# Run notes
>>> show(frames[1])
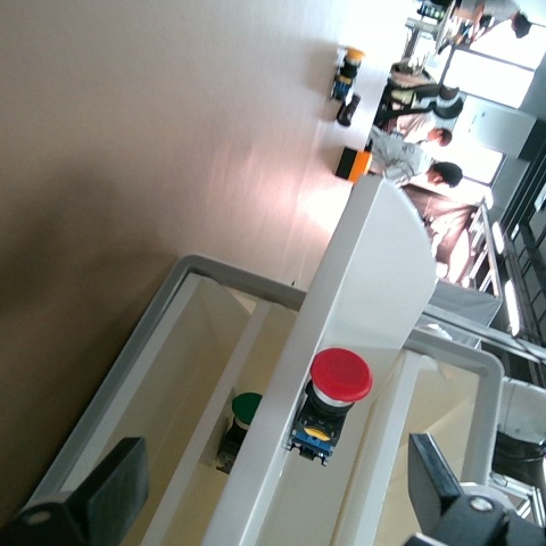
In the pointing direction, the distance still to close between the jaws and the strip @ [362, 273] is 4.5 inches.
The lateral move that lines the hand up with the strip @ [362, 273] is 1.7 inches right.
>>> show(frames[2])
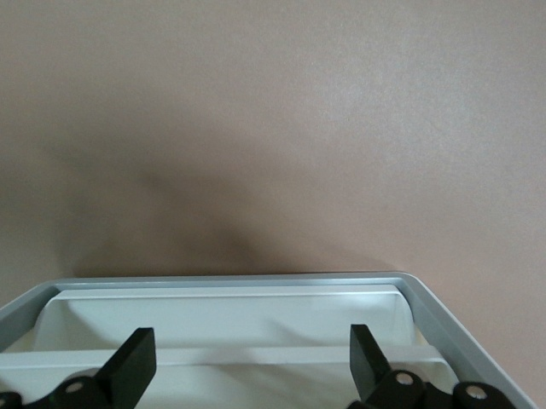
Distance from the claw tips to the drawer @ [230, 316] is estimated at 3.0 inches.
